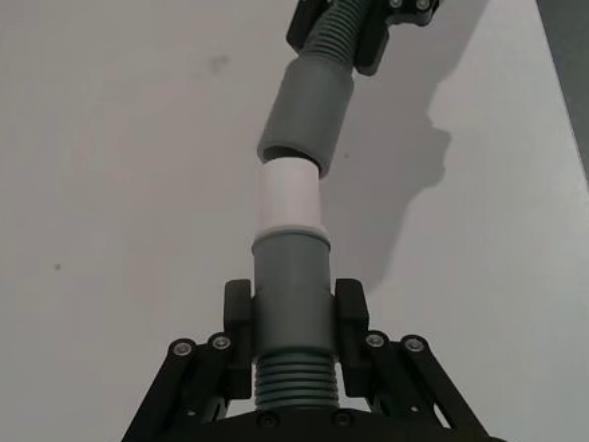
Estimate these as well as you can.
1. How far into the scene is the spot at (x=340, y=209), counting from the camera?
Options: 50.1 cm | 29.6 cm | 17.4 cm
29.6 cm
2. What's the depth of the spot at (x=8, y=298) in this frame?
Options: 110.9 cm | 196.6 cm | 35.3 cm | 62.5 cm
35.3 cm
3. Looking at this photo, what's the depth of the spot at (x=101, y=68)?
Options: 79.6 cm | 41.8 cm
41.8 cm
4. How far does the spot at (x=14, y=227) lie from the point of view of this shot?
Options: 37.9 cm | 17.4 cm
37.9 cm
